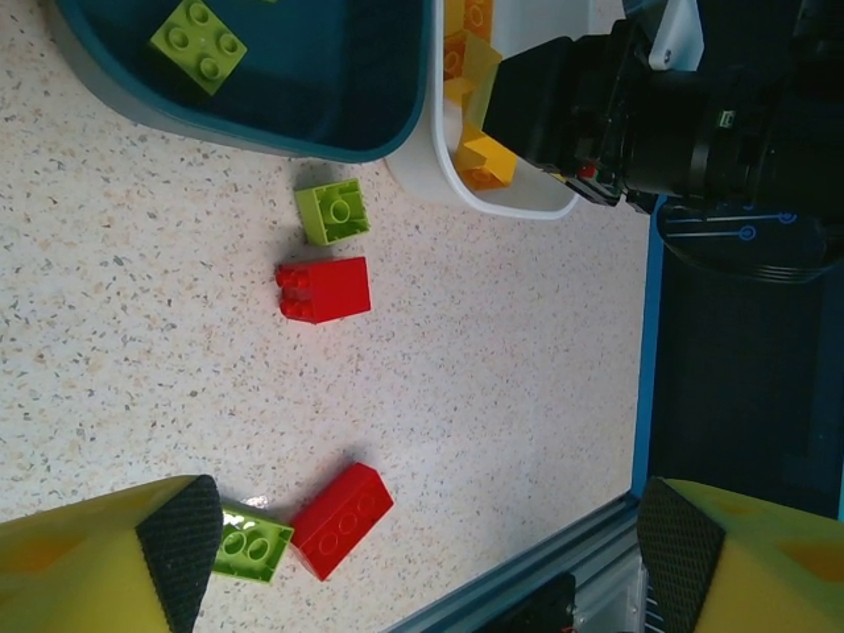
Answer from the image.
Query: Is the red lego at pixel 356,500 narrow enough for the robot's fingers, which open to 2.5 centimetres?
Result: No.
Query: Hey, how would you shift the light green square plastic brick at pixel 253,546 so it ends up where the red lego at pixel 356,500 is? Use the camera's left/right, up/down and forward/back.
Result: Right 5.4 centimetres, up 1.6 centimetres and forward 2.9 centimetres.
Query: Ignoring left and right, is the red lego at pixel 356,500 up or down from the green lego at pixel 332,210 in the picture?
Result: Down.
